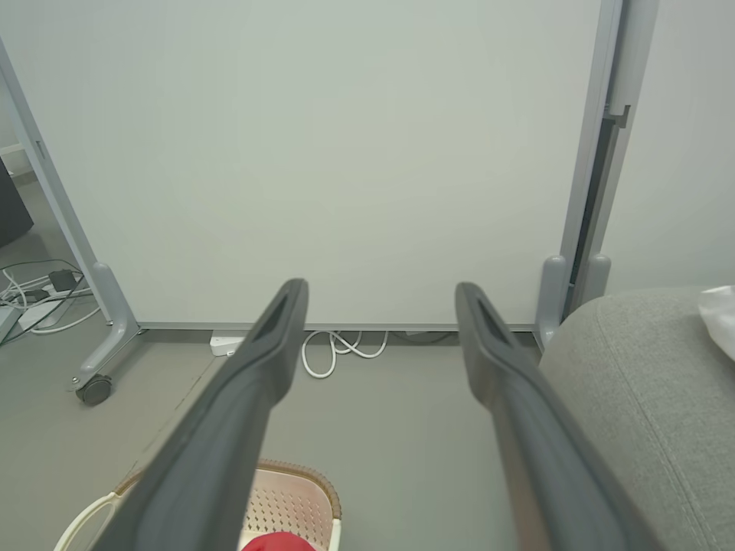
**Question:** Next: the surface at [393, 285] or the surface at [556, 490], which is closer to the camera? Answer in a sentence.
**Answer:** Looking at the surface at [393, 285] and the surface at [556, 490], the camera sits closer to the surface at [556, 490].

**Question:** Distance from the surface at [80, 458] to the surface at [185, 363]? No need to be exact. Answer in a sentence.
**Answer:** The 3D distance between the surface at [185, 363] and the surface at [80, 458] comes to 10 in.

**Question:** does the camera sit more than 41 in from the surface at [210, 276]
**Answer:** No

**Question:** For this photo, is the surface at [80, 458] or the surface at [185, 363] closer to the camera? Answer in a sentence.
**Answer:** Between the surface at [185, 363] and the surface at [80, 458], the nearer to the camera turns out to be the surface at [80, 458].

**Question:** How far is the surface at [651, 490] from where the picture was taken? No need to be exact. Answer in a sentence.
**Answer:** In camera coordinates, the surface at [651, 490] has a depth of 9 in.

**Question:** Tell me the distance between the surface at [210, 276] and the surface at [574, 336]. No need to be exact. Answer in a sentence.
**Answer:** Between the surface at [210, 276] and the surface at [574, 336], the distance is 28 in.

